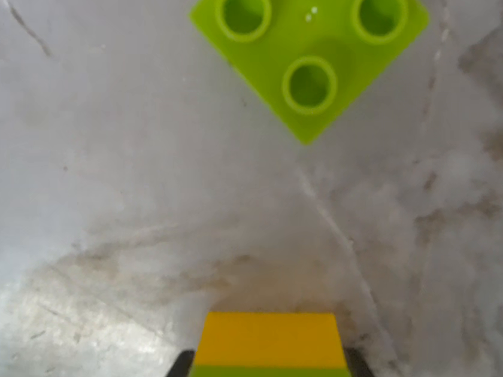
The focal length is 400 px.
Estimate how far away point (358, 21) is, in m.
0.067
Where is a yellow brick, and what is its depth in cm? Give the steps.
Position in the image: (244, 337)
Edges: (201, 339), (340, 341)
Span in the image = √((340 - 201)² + (341 - 339)²) = 139 px
Physical span ≈ 3.1 cm
Distance = focal length × physical span / span in the image = 400 × 3.1 / 139 = 8.9 cm
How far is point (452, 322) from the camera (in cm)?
10.0
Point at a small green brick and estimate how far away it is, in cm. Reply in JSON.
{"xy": [308, 14], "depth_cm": 7.1}
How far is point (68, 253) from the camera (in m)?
0.098
